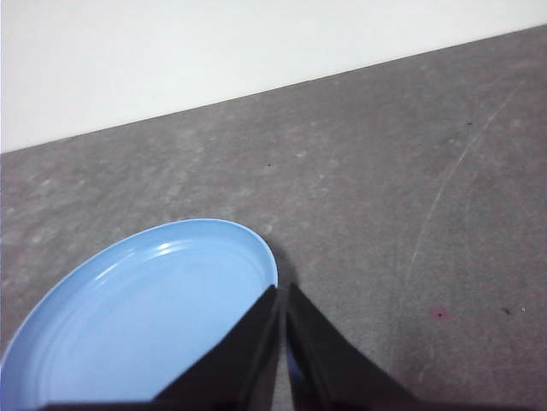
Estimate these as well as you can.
What distance lies between the blue plate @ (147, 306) and the tips of the gripper, in millimeters? Roughly is fine.
223 millimetres
